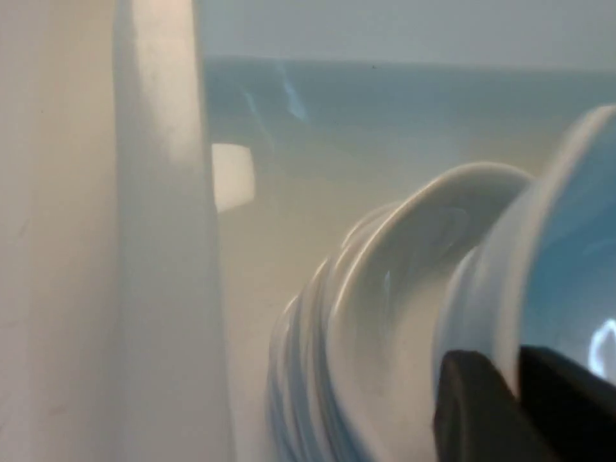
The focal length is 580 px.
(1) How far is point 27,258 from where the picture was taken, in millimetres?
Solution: 306 mm
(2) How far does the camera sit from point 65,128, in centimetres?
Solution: 33.9 cm
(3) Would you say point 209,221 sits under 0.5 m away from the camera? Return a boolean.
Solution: true
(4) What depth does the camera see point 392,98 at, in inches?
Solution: 15.6 in
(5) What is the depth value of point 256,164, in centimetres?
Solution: 35.6 cm
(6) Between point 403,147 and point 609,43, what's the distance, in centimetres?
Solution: 18.7 cm
